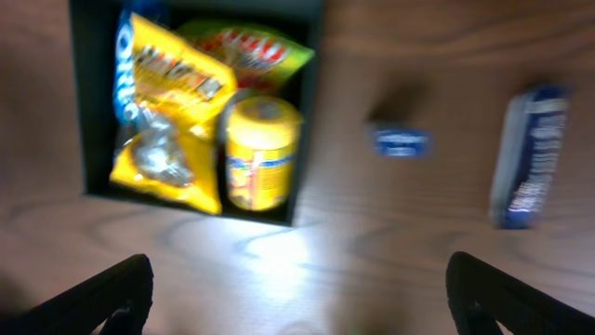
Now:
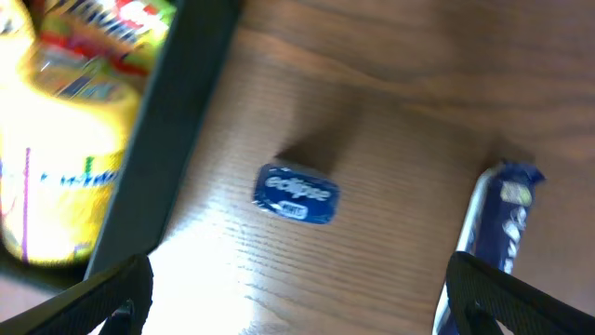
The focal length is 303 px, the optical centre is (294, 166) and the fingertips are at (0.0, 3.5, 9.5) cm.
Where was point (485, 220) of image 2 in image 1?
[520, 131]
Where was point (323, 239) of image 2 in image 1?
[418, 165]
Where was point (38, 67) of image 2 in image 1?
[239, 105]
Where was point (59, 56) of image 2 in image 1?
[240, 93]
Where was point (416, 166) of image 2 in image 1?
[469, 102]
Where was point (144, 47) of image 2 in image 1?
[273, 71]
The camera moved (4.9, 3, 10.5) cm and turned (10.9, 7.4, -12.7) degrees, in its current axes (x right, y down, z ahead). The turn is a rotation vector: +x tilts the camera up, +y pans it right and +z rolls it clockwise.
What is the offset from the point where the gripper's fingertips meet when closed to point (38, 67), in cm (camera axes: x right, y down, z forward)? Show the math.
Match in image 1: (239, 105)
Lens distortion: small
With the camera's turn undone = (239, 105) rotated by (-10.9, -7.4, 12.7) degrees = (208, 147)
Disparity in x = 208 − 38 = 170 px
Pixels from centre = 208 − 294 = -86 px
Depth = (focal length × move right − pixels from centre × move ahead) ÷ disparity = (303 × 4.9 − (-86) × 10.5) ÷ 170 = (1484.7 − (-903)) ÷ 170 = 2387.7 ÷ 170 = 14.0 cm
Right of the camera ≈ -12.0 cm
Down from the camera ≈ -4.6 cm
From the fingertips = (right, down, depth) − fingertips = (-12.0, -4.6, 14.0) − (0.0, 3.5, 9.5) = (-12.0, -8.1, 4.5) cm
Between the fingers? no
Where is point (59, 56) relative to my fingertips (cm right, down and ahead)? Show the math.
Match in image 1: (240, 93)
Lens distortion: small
With the camera's turn undone = (240, 93) rotated by (-10.9, -7.4, 12.7) degrees = (212, 136)
Disparity in x = 212 − 59 = 153 px
Pixels from centre = 212 − 294 = -82 px
Depth = (focal length × move right − pixels from centre × move ahead) ÷ disparity = (303 × 4.9 − (-82) × 10.5) ÷ 153 = (1484.7 − (-861)) ÷ 153 = 2345.7 ÷ 153 = 15.3 cm
Right of the camera = (x − centre x) × depth ÷ focal length = (59 − 294) × 15.3 ÷ 303 = -11.9 cm
Down from the camera = (y − centre y) × depth ÷ focal length = (56 − 166) × 15.3 ÷ 303 = -5.6 cm
From the fingertips = (right, down, depth) − fingertips = (-11.9, -5.6, 15.3) − (0.0, 3.5, 9.5) = (-11.9, -9.1, 5.8) cm
Between the fingers? no
